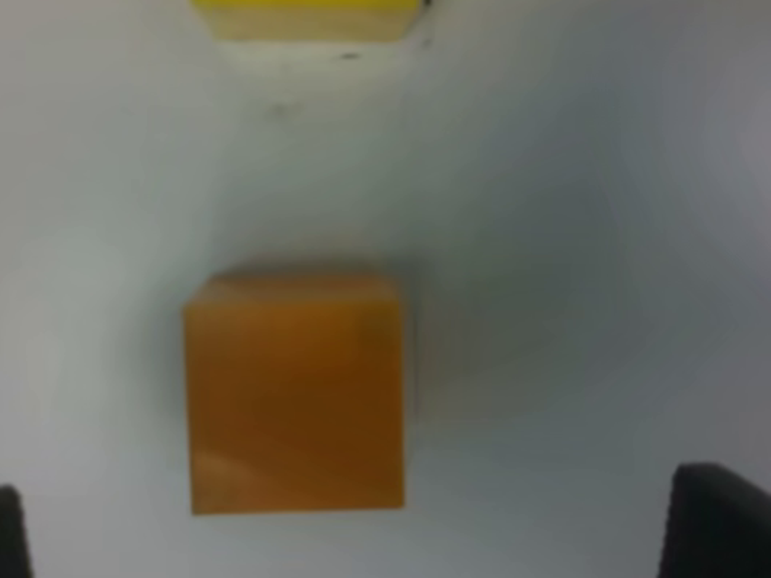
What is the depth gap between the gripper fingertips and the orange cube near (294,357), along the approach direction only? about 49 mm
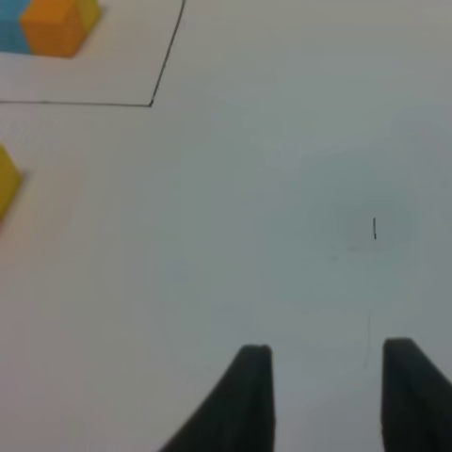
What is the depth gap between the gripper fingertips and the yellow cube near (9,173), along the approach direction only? about 337 mm
